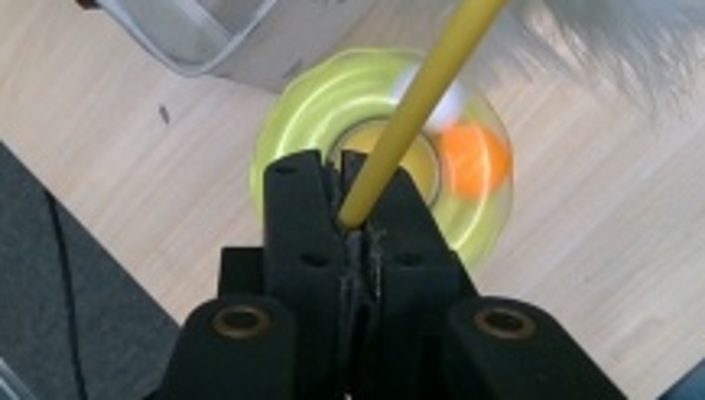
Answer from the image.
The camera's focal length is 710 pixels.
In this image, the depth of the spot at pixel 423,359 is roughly 8.8 cm.
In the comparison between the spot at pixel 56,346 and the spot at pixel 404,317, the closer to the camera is the spot at pixel 404,317.
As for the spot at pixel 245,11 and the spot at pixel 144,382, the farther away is the spot at pixel 144,382.
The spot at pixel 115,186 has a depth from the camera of 52.7 cm.
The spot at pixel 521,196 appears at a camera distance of 49.1 cm.
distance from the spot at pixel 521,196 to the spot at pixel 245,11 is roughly 23.1 cm
